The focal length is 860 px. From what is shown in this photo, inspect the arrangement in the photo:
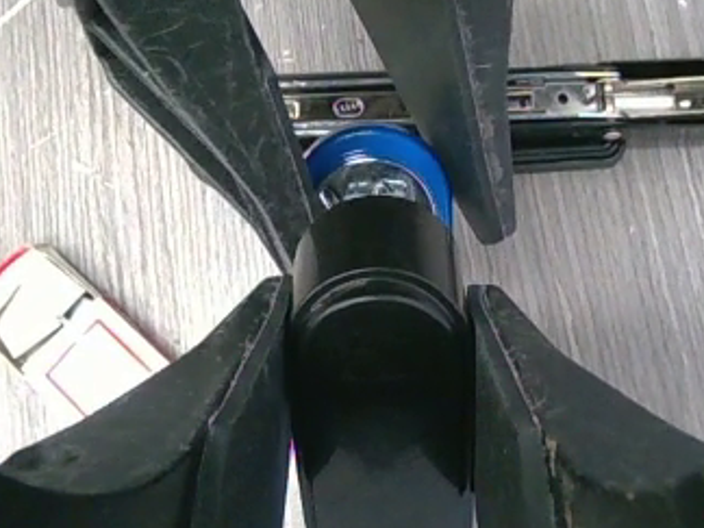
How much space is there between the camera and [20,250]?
306 millimetres

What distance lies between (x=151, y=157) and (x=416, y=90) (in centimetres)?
15.7

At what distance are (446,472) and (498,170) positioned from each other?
7.1cm

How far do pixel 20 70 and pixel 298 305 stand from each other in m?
0.247

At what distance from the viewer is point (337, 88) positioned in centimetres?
28.8

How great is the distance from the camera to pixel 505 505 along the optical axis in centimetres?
10.1

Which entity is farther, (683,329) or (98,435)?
(683,329)

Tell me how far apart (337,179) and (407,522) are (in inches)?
2.79

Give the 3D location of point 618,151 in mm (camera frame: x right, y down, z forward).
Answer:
(93, -39, 291)

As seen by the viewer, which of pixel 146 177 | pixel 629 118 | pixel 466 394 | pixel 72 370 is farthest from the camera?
pixel 146 177

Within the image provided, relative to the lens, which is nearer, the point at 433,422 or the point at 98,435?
the point at 98,435

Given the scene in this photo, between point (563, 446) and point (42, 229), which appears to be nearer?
point (563, 446)

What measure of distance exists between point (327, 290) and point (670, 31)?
0.235 metres

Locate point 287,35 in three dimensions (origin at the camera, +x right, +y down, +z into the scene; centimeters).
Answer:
(-2.4, -8.6, 31.6)

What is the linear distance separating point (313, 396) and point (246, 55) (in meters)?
0.055

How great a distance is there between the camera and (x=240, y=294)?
1.003 feet

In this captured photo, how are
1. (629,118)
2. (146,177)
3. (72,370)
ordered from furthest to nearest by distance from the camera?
(146,177) → (72,370) → (629,118)

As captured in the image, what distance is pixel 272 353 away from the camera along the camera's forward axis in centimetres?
11.7

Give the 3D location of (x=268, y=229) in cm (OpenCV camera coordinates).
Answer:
(-1.6, -0.7, 17.0)

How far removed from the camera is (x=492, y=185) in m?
0.179

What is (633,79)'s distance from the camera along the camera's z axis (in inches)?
10.77

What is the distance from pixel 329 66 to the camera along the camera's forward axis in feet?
1.027

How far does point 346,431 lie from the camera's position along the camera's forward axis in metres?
0.128
